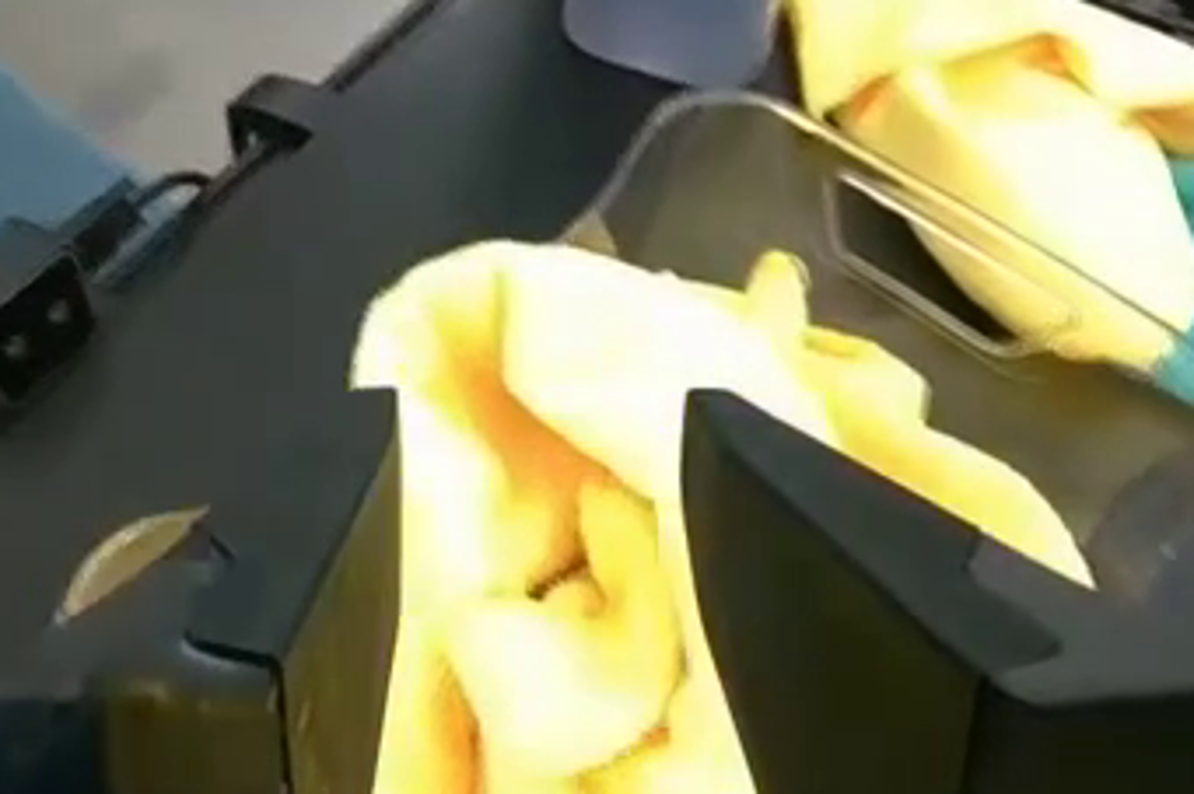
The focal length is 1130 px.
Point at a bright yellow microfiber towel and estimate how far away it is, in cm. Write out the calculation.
Position in the image: (1020, 96)
Endpoints: (798, 59), (1184, 225)
Apparent size = √((1184 − 798)² + (225 − 59)²) = 420 px
Physical size ≈ 16.1 cm
Distance = focal length × physical size / apparent size = 1130 × 16.1 / 420 = 43.3 cm
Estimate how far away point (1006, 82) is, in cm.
44.9
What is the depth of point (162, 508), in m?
0.351
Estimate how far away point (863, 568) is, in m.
0.071
